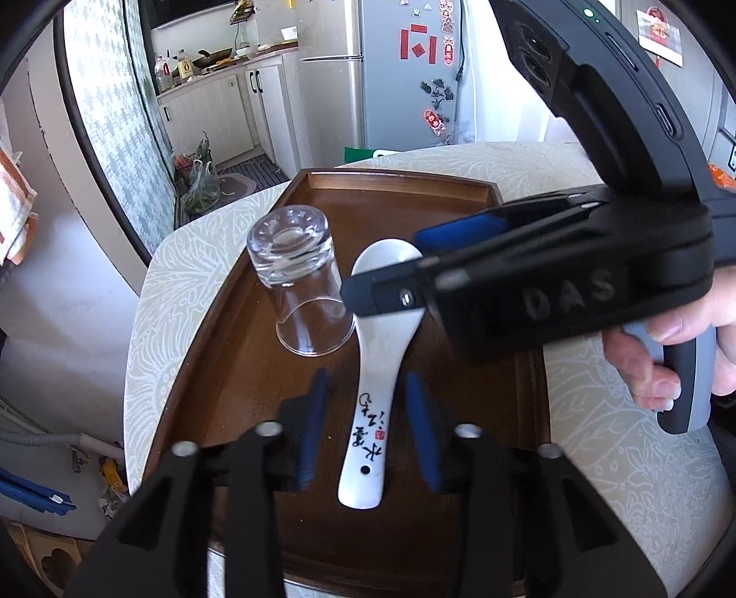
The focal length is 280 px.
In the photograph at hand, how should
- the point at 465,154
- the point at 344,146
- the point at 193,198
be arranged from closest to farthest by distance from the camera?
the point at 465,154 < the point at 344,146 < the point at 193,198

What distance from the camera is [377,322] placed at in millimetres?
140

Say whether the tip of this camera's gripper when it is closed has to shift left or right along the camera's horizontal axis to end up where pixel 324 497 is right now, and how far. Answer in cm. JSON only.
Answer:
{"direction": "left", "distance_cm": 1.8}

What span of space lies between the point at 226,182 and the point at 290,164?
0.608 m

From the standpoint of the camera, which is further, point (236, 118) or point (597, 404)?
point (236, 118)

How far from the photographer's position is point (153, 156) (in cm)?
90.7

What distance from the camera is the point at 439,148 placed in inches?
12.78

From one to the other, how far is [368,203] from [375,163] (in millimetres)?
109

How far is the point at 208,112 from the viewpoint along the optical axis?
1.283 m

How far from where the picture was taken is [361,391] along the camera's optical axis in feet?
0.383

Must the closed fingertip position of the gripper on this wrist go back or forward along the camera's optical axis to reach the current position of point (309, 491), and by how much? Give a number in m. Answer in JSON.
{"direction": "back", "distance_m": 0.029}

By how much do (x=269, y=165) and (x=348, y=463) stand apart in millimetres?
1873

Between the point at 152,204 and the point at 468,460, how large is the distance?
46.48 inches

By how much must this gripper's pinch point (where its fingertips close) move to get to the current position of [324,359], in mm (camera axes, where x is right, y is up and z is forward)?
(-21, 7, 11)

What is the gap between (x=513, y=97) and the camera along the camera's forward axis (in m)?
0.602

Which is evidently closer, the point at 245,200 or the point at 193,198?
the point at 245,200

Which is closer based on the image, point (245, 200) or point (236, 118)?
point (245, 200)

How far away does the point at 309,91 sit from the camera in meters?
0.773

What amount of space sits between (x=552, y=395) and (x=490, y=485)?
0.363 ft

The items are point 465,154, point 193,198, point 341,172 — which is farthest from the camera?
point 193,198

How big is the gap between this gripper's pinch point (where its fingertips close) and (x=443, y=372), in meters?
0.039

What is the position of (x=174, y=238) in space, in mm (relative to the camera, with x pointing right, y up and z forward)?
(-198, 69, 237)

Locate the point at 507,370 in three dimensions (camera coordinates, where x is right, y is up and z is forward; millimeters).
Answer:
(74, -34, 132)

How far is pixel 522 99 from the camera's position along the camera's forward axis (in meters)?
0.580

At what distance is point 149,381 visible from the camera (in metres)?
0.143

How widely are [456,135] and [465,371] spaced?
3.287ft

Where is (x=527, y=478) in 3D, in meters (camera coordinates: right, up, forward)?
(0.043, -0.046, 0.055)
